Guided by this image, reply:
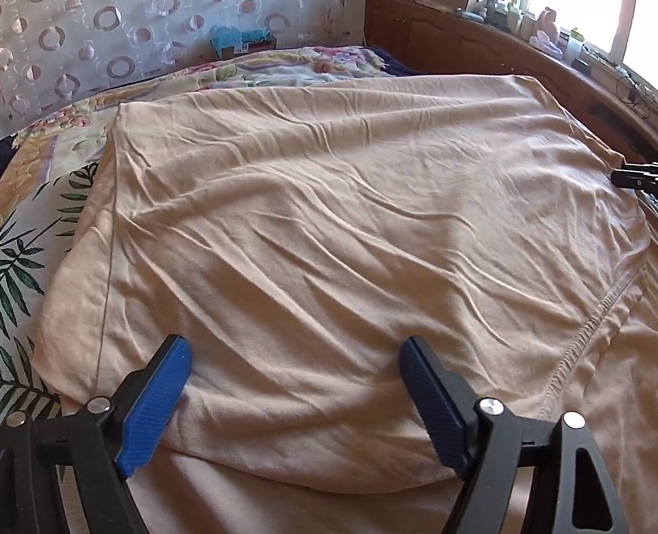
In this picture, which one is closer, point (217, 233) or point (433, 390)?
point (433, 390)

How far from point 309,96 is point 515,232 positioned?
170 millimetres

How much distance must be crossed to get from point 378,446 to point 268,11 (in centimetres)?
202.6

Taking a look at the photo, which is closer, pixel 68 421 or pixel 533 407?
pixel 68 421

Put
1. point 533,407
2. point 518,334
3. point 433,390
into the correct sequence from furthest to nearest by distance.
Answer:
point 518,334 > point 533,407 > point 433,390

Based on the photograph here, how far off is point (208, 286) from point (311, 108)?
15.5cm

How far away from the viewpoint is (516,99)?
0.284 meters

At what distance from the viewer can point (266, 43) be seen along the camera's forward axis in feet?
4.604

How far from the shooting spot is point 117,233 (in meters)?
0.128

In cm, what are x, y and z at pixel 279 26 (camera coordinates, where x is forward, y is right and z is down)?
(148.4, -24.9, -141.5)

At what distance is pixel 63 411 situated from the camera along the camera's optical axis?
8.5 cm

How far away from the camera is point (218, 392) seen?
0.108 m

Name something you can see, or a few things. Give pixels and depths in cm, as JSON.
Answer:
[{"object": "curtain", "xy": [137, 15], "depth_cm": 104.7}, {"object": "beige garment", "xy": [355, 244], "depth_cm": 15.4}]

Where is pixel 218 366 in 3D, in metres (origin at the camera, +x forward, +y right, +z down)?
(0.113, -0.041, 0.038)

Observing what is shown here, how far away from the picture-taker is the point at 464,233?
6.65 inches

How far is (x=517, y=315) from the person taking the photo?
0.461 ft

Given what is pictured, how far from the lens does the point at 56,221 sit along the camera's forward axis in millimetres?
150

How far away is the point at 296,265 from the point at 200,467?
0.092 m
